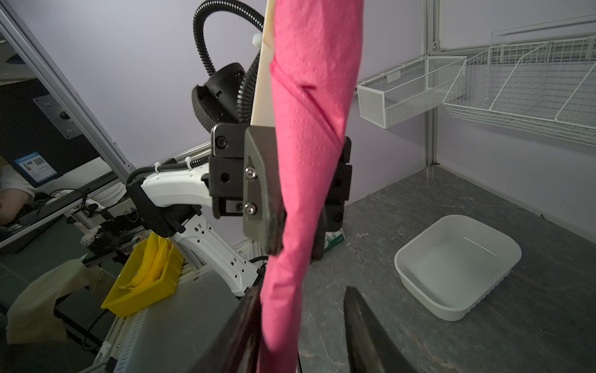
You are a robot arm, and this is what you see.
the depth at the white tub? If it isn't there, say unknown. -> 20.1 inches.
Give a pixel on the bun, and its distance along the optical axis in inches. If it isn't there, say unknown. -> unknown
